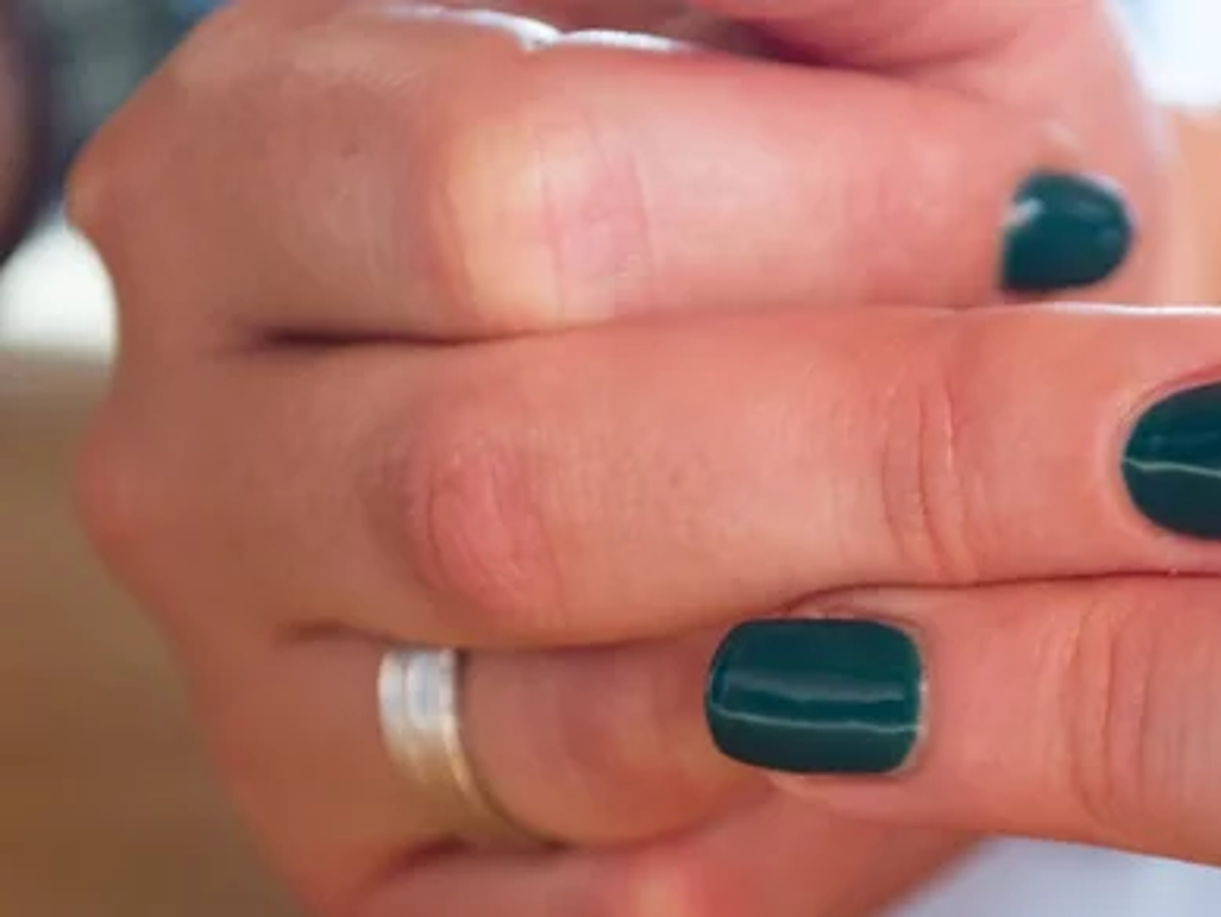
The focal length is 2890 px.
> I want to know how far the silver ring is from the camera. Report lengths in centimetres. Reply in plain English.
The depth of the silver ring is 18.1 centimetres.
